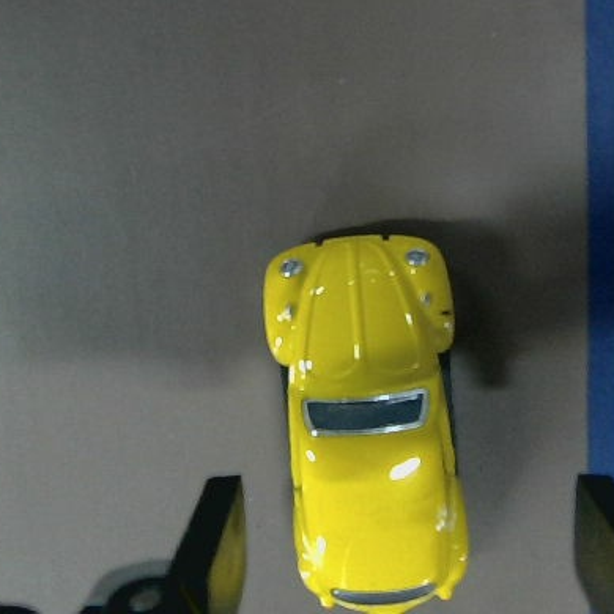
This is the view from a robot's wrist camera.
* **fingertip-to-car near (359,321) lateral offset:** Left: 1.2 cm.
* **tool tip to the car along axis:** 2.3 cm.
